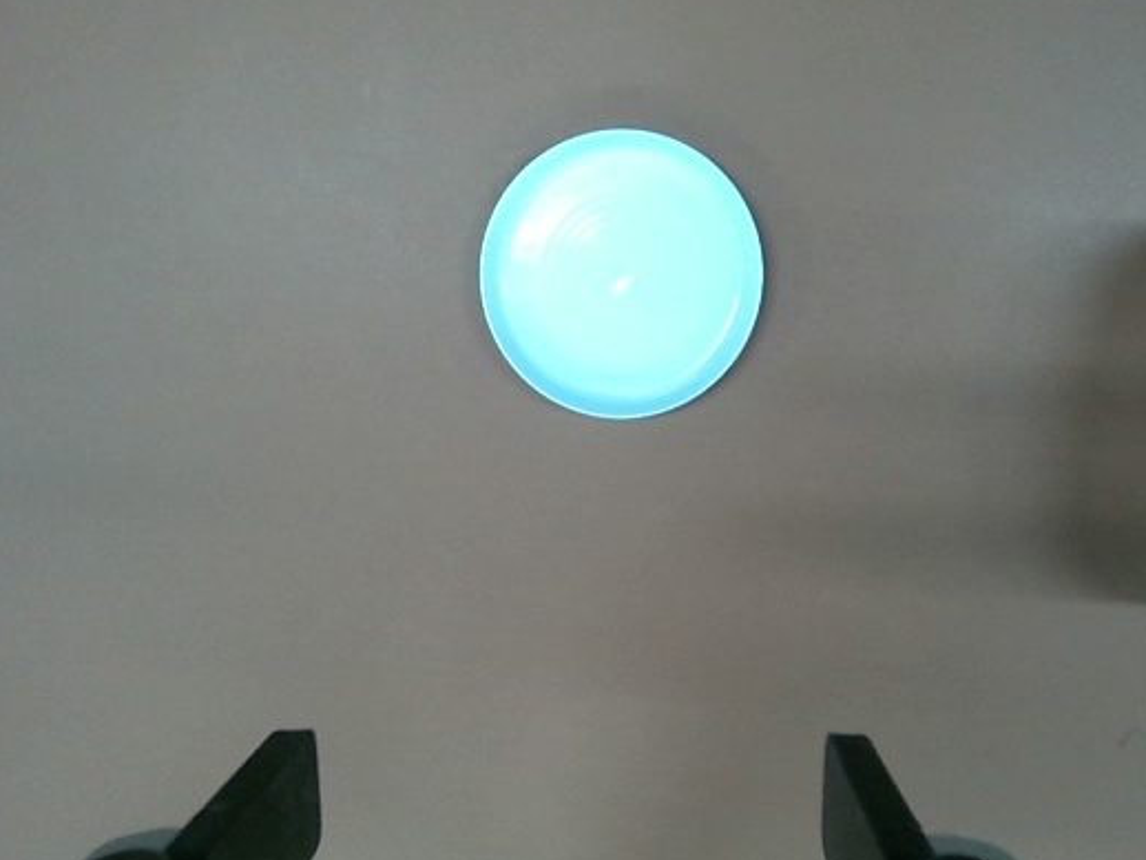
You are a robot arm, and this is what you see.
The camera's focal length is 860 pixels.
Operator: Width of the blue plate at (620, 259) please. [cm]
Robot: 18.4 cm
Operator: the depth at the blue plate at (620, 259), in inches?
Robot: 22.3 in
